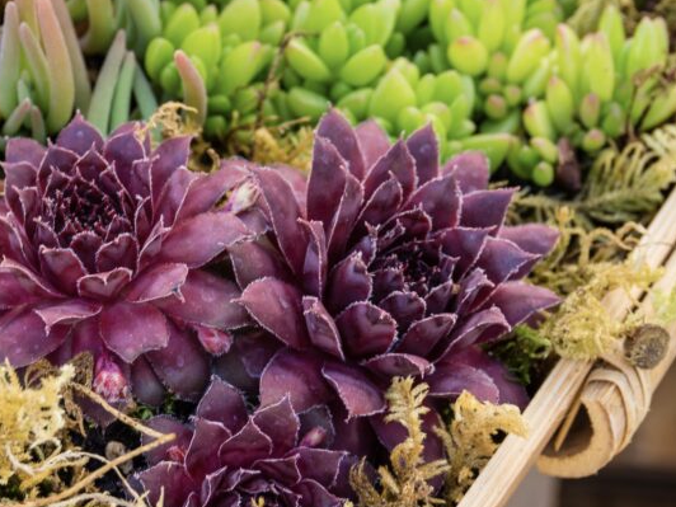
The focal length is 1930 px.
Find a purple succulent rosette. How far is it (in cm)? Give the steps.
Pixel: (386, 276)
Opposite edges: (305, 409), (464, 154)
Size in pixels = √((464 − 305)² + (409 − 154)²) = 301 px
Actual size ≈ 6.6 cm
Depth = focal length × actual size ÷ size in pixels = 1930 × 6.6 ÷ 301 = 42.3 cm
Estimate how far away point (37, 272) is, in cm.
41.9
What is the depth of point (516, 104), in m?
0.502
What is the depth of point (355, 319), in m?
0.412
